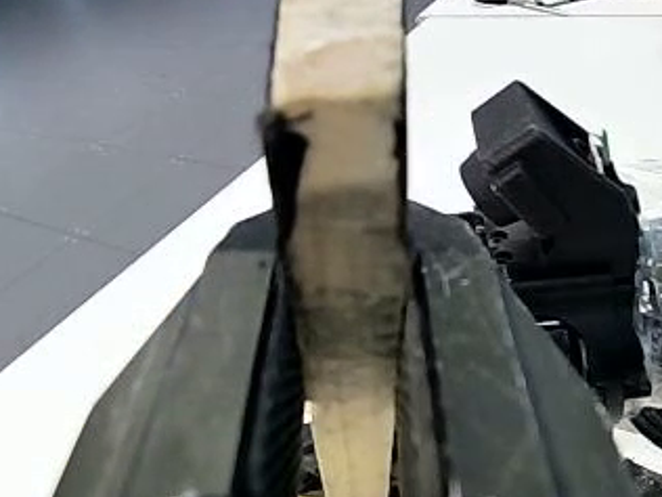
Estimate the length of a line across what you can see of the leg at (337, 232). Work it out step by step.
Physical size ≈ 1.2 cm
Opposite edges: (290, 233), (405, 231)
Apparent size = sqrt((405 - 290)^2 + (233 - 231)^2) = 115 px
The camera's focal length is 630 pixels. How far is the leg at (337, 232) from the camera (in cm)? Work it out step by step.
Distance from the camera = focal length * physical size / apparent size = 630 * 1.2 / 115 = 6.6 cm
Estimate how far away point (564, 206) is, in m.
0.206
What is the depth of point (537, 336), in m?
0.067
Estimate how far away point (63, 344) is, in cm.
50.1
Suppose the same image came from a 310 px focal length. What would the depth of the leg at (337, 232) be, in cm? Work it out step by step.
Distance from the camera = focal length * physical size / apparent size = 310 * 1.2 / 115 = 3.2 cm
